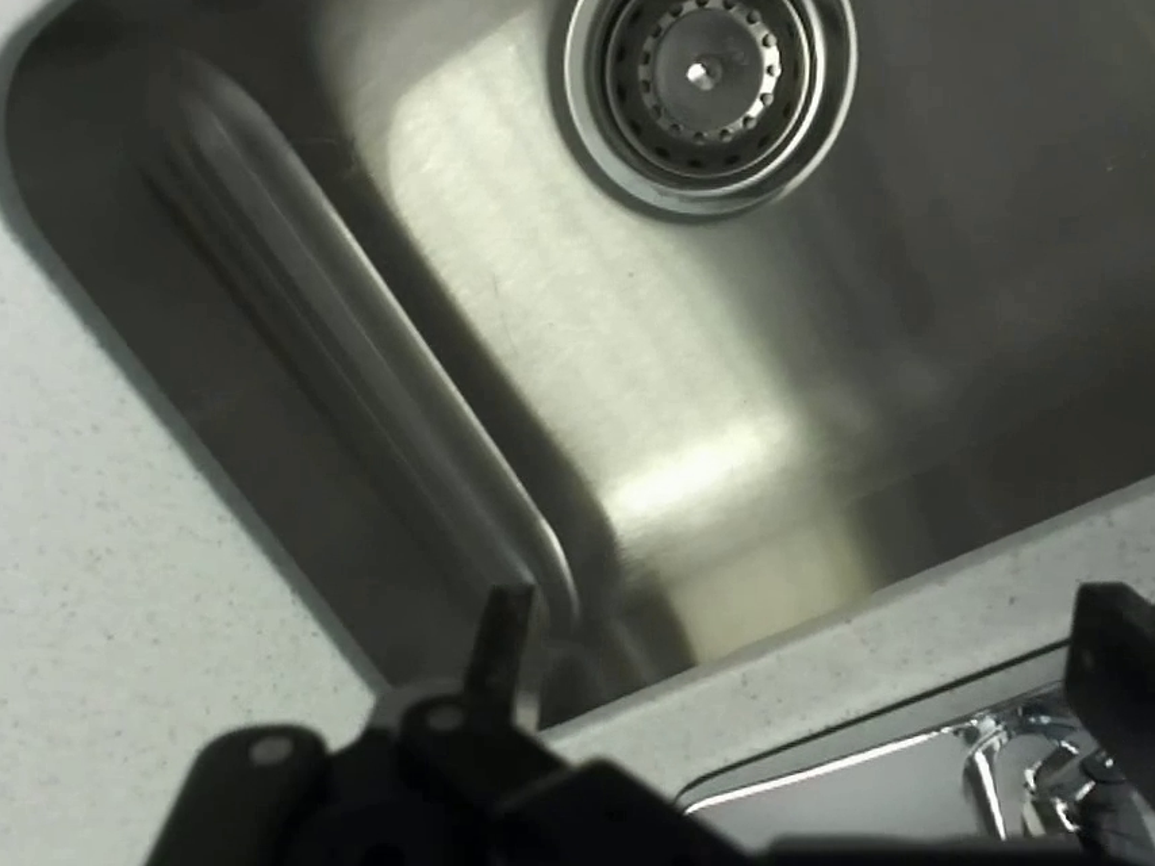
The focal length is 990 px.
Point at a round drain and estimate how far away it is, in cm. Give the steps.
Pixel: (708, 79)
Edges: (568, 107), (844, 107)
Span in the image = 844 - 568 = 276 px
Real span: about 11.3 cm
Distance from the camera = focal length * real span / span in the image = 990 * 11.3 / 276 = 40.5 cm
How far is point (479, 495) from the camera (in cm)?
45.4
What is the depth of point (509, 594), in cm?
14.8
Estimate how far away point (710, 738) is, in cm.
33.3
